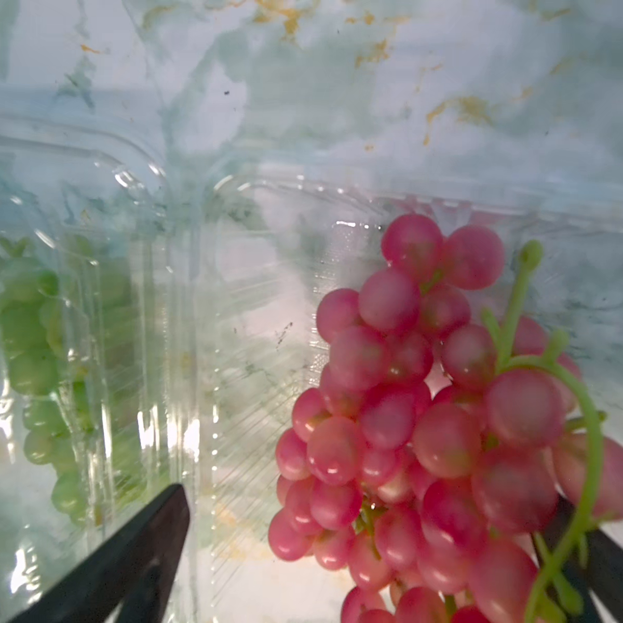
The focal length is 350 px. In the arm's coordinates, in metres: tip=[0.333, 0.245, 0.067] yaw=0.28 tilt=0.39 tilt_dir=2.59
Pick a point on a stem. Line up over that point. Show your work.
Stem: at (580, 524)
Going straight down, the gripper lands at: (360, 476)
Gap right in the image ≈ 0.052 m
Gap up in the image ≈ 0.011 m, ignoring height (the point only appears below the landing spot because of the viewpoint)
Image right, in the arm's axes = (cos(yaw), sin(yaw)) = (cos(0.28), sin(0.28)) = (0.961, 0.276)
Image up, in the arm's axes = (-sin(yaw), cos(yaw)) = (-0.276, 0.961)
Move = gap right · image right + gap up · image up = 0.052 · (0.961, 0.276) + 0.011 · (-0.276, 0.961) = (0.047, 0.025) m
New position = tip + move = (0.333, 0.245) + (0.047, 0.025) = (0.380, 0.270) m
Length of the move = √(0.047² + 0.025²) = 0.053 m
Lined up to begin with (within 0.02 m)? 0.053 ≥ 0.02, so no
